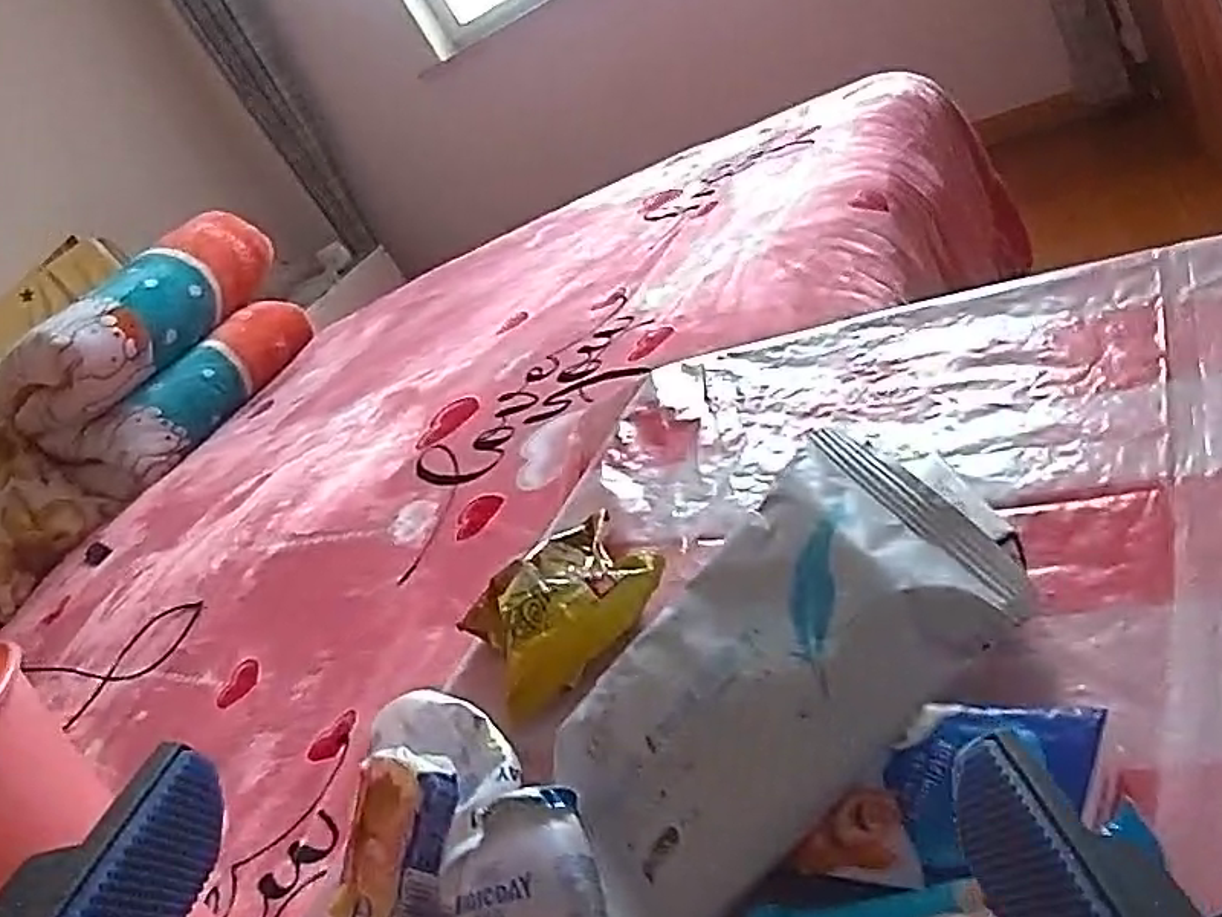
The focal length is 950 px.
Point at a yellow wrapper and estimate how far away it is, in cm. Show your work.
Location: (568, 598)
Opposite edges: (500, 653), (649, 551)
Span in pixels = sqrt((649 - 500)^2 + (653 - 551)^2) = 181 px
Actual span ≈ 7.1 cm
Distance from the camera = focal length * actual span / span in pixels = 950 * 7.1 / 181 = 37.3 cm
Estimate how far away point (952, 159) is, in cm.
121.9
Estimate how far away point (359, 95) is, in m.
2.754
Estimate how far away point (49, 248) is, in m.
2.274
